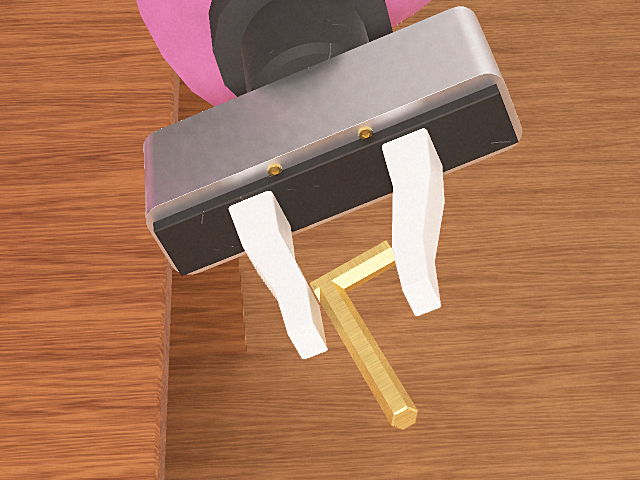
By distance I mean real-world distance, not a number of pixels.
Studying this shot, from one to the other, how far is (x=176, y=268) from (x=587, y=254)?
1294mm

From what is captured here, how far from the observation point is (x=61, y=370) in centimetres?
69.6

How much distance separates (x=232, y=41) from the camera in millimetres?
555

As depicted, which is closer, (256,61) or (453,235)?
(256,61)

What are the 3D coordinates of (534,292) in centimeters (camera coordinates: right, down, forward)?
(26.3, 6.4, 169.1)

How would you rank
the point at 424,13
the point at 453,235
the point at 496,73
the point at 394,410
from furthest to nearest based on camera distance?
1. the point at 424,13
2. the point at 453,235
3. the point at 496,73
4. the point at 394,410

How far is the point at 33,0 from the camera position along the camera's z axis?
36.35 inches

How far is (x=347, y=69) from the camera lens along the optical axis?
0.500m

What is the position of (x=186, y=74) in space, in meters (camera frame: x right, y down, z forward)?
(-0.060, -0.075, 0.624)

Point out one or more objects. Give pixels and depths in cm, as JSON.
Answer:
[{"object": "hex key", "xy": [360, 335], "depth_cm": 41.4}]

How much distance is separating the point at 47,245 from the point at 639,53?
4.702ft

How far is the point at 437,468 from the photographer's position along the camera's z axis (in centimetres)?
150.9

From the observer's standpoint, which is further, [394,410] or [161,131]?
[161,131]

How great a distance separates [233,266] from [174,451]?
216 millimetres

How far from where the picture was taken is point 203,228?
1.588 feet

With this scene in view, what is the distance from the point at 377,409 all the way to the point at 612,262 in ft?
1.234

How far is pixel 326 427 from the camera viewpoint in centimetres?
155.1

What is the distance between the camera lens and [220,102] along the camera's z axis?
2.014 ft
